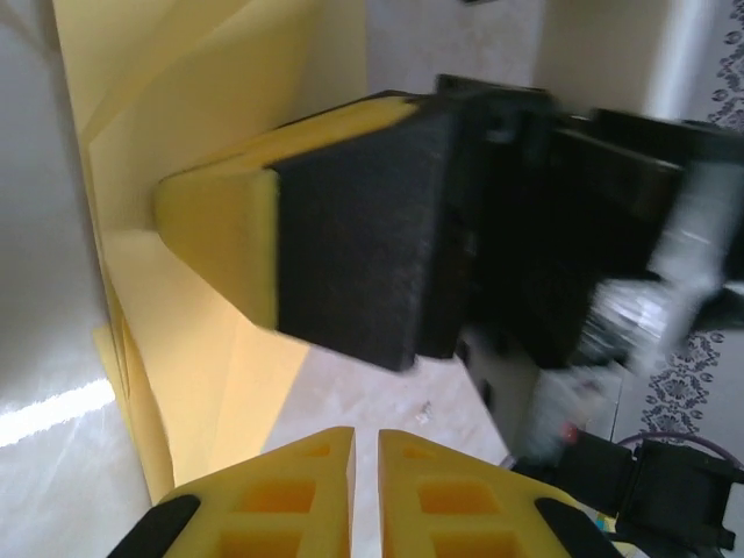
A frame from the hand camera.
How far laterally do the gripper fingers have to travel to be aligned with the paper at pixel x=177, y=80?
Left by 4.6 cm.
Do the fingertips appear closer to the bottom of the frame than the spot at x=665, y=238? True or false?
True.
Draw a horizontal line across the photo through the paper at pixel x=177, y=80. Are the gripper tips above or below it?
Below.
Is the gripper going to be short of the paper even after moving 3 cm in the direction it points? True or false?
True.
